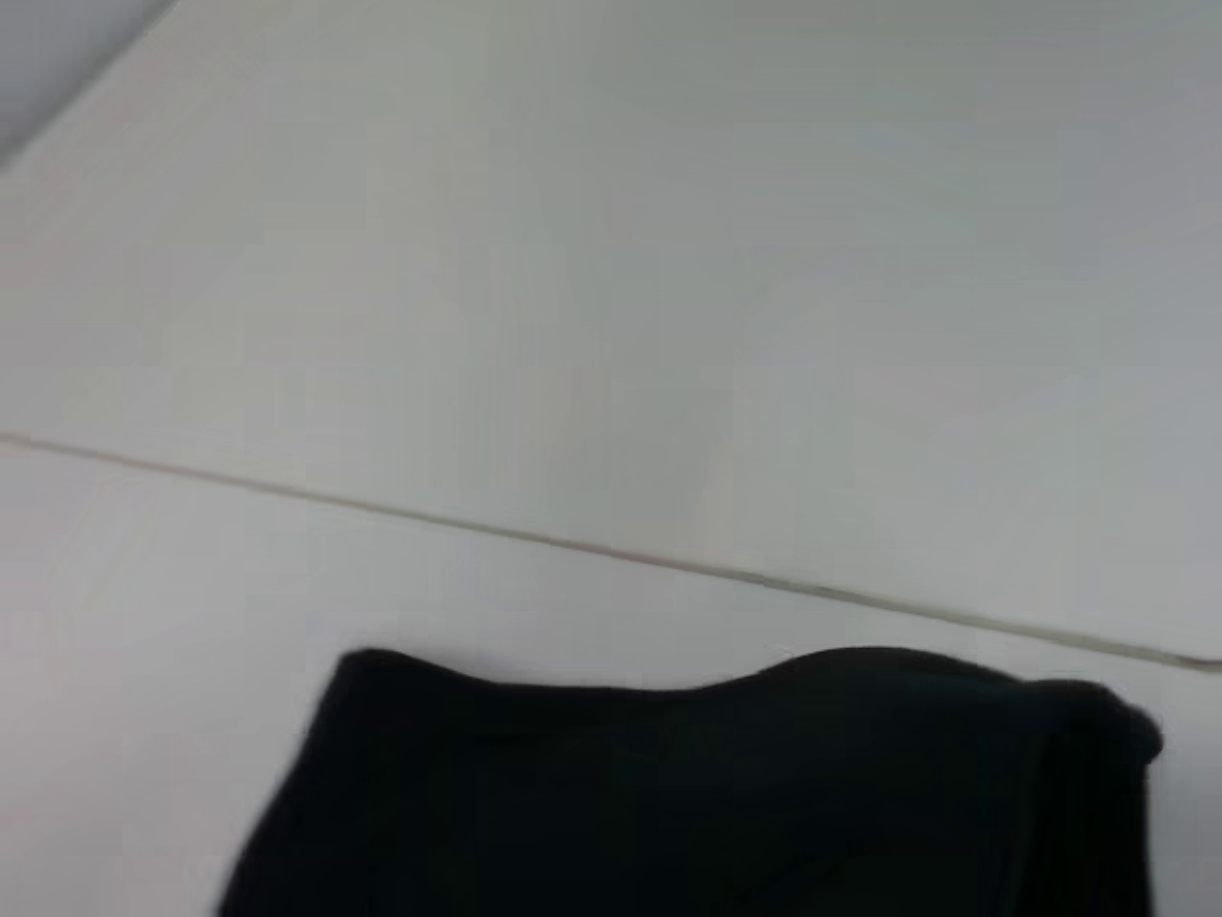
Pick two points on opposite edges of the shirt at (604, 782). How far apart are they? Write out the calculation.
Physical size ≈ 26.4 cm
Endpoints: (283, 782), (1148, 782)
Apparent size = 1148 − 283 = 865 px
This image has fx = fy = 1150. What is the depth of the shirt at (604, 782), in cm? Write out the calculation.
Depth = focal length × physical size ÷ apparent size = 1150 × 26.4 ÷ 865 = 35.1 cm
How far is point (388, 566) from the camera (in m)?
0.438
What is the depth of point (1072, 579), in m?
0.369
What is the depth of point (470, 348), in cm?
51.4
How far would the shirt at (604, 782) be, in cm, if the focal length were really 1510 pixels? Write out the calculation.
Depth = focal length × physical size ÷ apparent size = 1510 × 26.4 ÷ 865 = 46.1 cm
